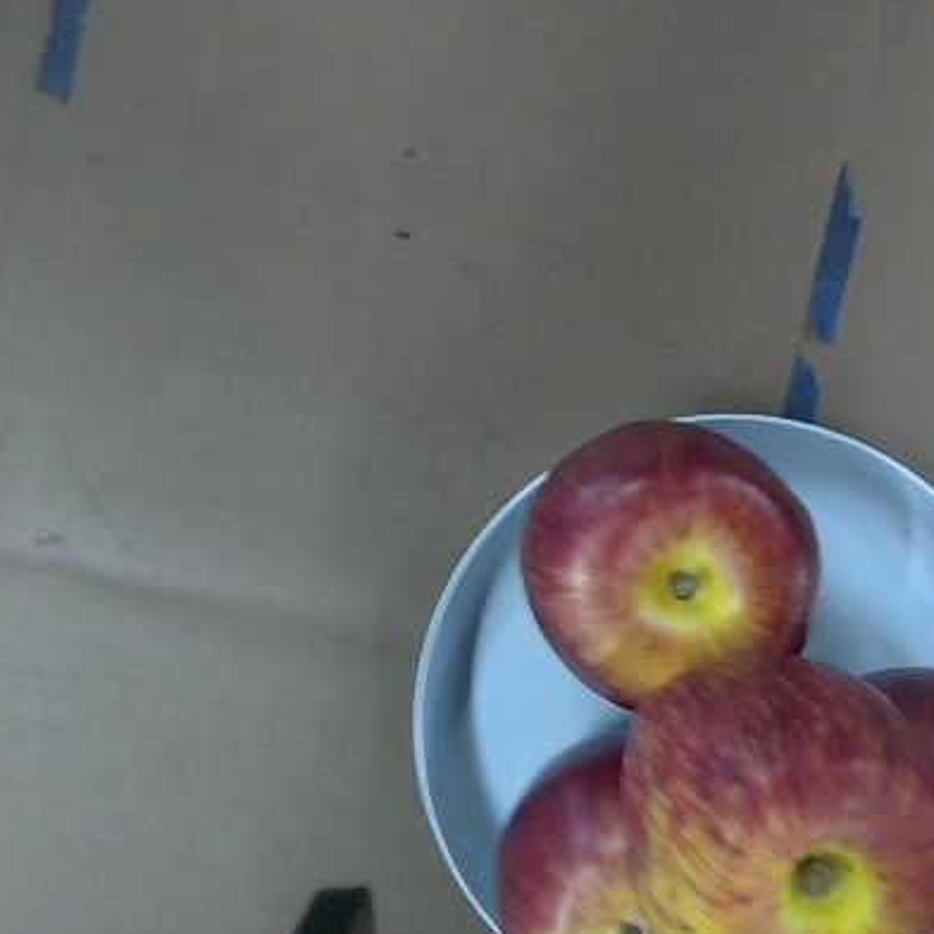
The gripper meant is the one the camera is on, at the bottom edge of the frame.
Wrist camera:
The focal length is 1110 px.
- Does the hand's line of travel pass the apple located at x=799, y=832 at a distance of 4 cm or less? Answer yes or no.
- Yes.
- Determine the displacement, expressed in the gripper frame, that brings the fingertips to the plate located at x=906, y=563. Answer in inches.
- 2.9 in right, 0.9 in up and 7.2 in forward.
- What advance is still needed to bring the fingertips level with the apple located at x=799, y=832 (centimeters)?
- About 6.7 cm.
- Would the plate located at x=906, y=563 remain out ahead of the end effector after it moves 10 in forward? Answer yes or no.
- No.
